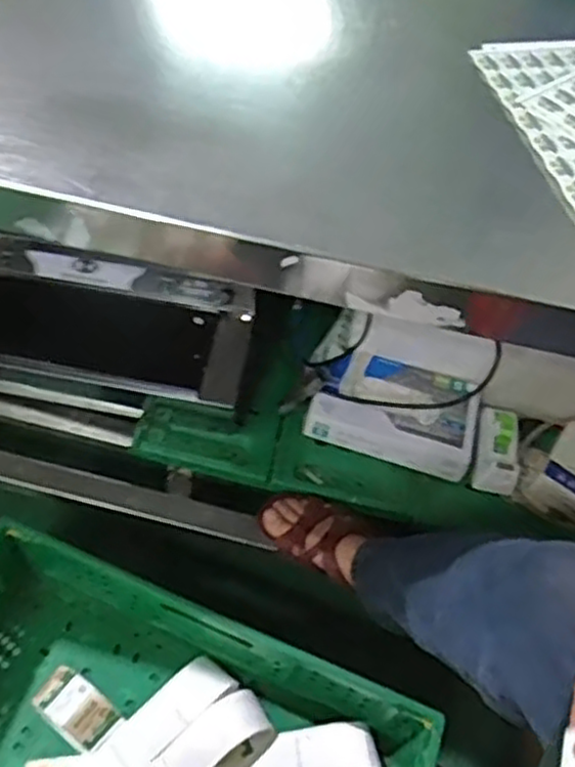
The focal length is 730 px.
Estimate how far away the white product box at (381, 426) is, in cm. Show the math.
Edges: (314, 396), (474, 444)
True size ≈ 24.0 cm
Size in the image = √((474 − 314)² + (444 − 396)²) = 167 px
Depth = focal length × true size ÷ size in the image = 730 × 24.0 ÷ 167 = 104.9 cm
